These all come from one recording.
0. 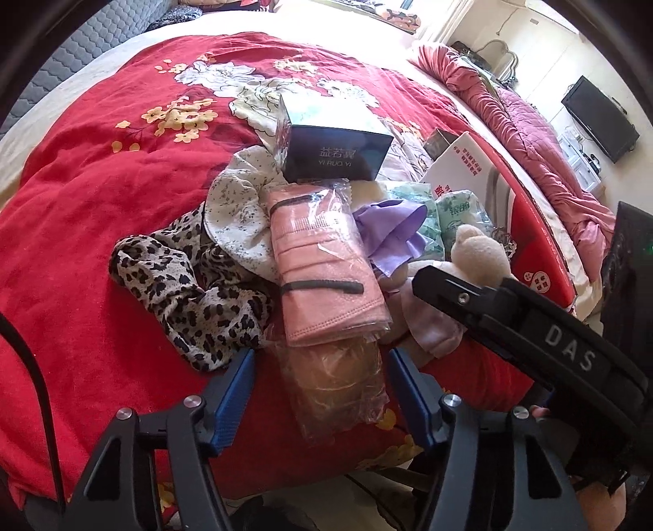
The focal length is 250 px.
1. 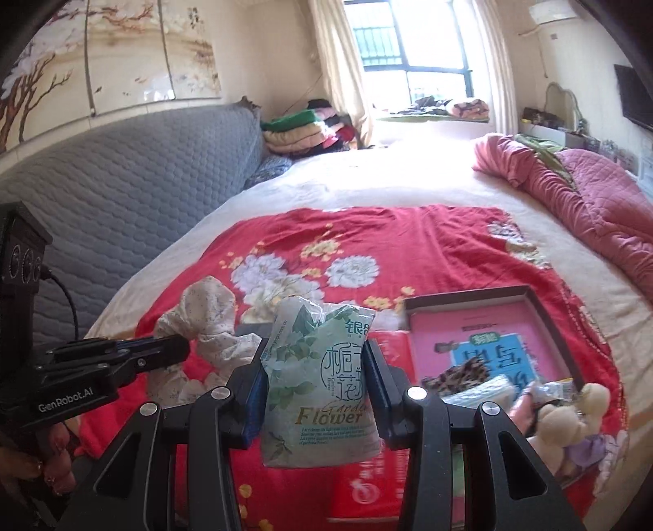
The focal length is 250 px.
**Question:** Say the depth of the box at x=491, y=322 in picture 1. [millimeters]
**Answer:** 308 millimeters

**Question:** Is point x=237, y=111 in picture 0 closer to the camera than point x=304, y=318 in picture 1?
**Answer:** no

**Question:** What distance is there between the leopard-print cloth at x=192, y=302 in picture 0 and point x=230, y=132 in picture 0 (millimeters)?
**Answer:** 185 millimeters

